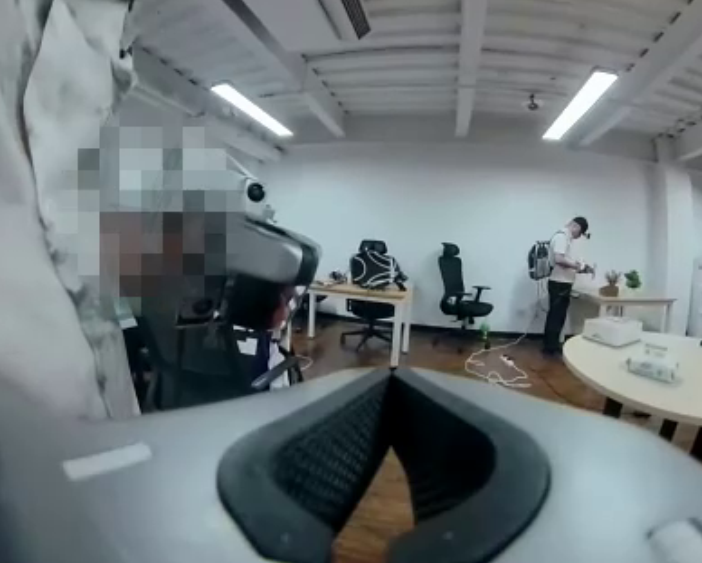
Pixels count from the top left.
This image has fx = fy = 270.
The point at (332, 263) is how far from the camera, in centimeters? 393.9 cm.
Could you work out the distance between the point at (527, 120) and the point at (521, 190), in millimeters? 988 mm.
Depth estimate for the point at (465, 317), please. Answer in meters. 3.024 m.
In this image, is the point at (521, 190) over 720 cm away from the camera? No.
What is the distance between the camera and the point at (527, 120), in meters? 2.716 m.
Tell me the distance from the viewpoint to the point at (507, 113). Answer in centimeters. 271.6 cm.
